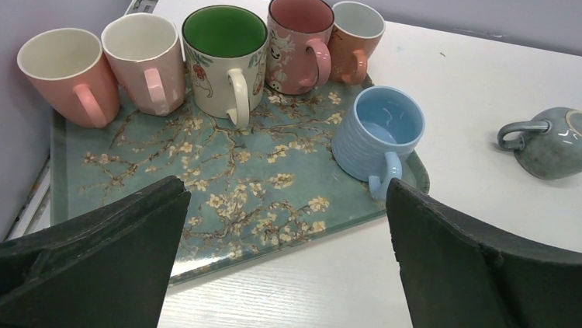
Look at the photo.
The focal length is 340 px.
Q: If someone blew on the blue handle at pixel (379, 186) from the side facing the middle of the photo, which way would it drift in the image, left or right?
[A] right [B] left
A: A
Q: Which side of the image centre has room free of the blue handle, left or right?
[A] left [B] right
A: A
